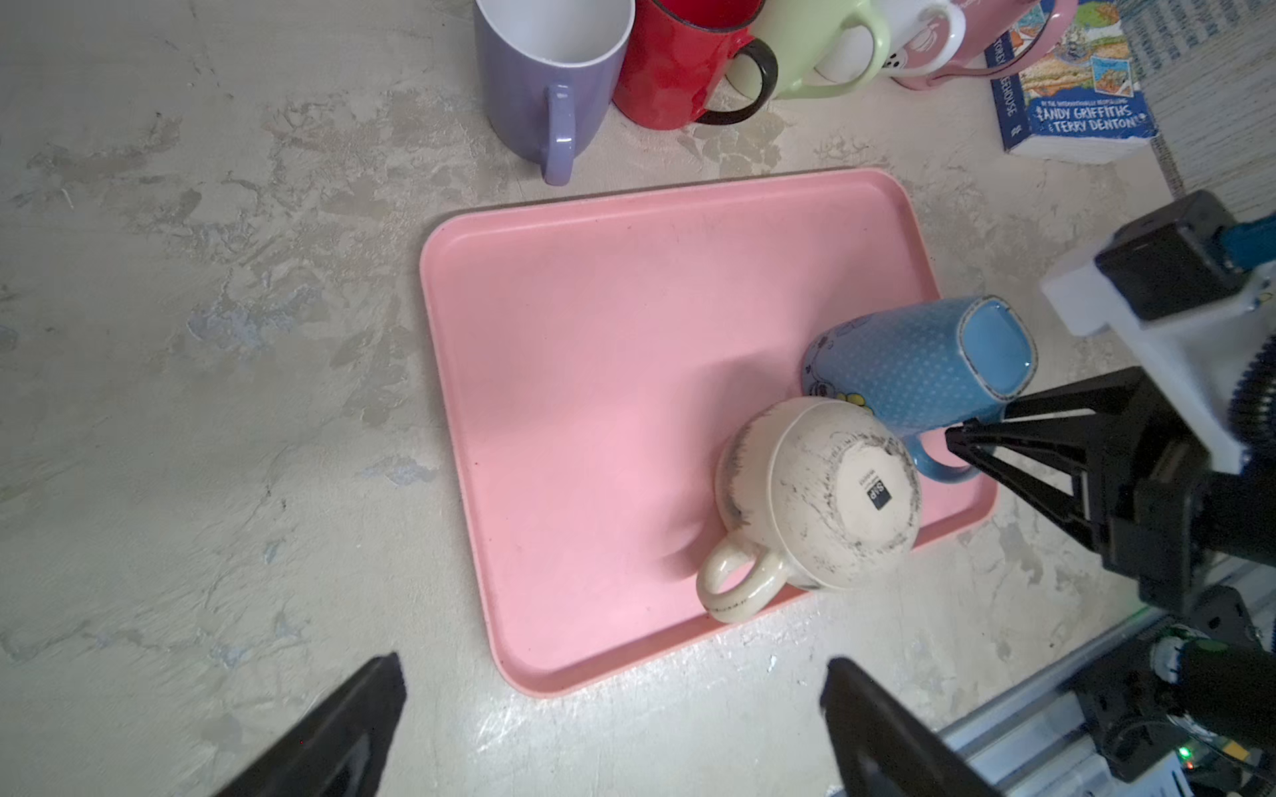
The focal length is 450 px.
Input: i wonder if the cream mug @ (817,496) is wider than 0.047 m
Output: yes
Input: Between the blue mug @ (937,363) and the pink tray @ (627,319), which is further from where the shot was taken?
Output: It's the pink tray.
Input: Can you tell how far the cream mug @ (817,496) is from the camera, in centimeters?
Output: Depth: 21.7 cm.
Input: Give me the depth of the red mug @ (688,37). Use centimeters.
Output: The depth is 25.6 cm.
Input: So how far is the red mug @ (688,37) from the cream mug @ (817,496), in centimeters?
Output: About 24.7 cm apart.
